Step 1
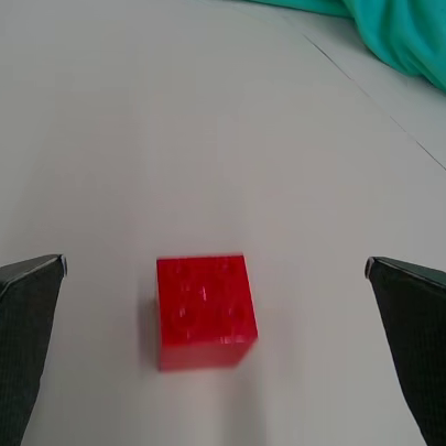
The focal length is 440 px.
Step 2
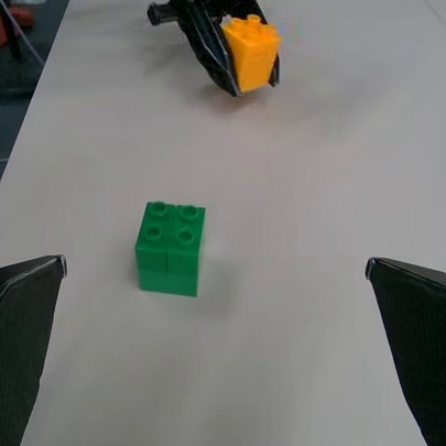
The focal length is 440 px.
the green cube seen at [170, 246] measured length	44 mm
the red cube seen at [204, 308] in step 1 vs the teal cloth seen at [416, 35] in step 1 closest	The red cube
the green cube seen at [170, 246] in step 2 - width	29 mm
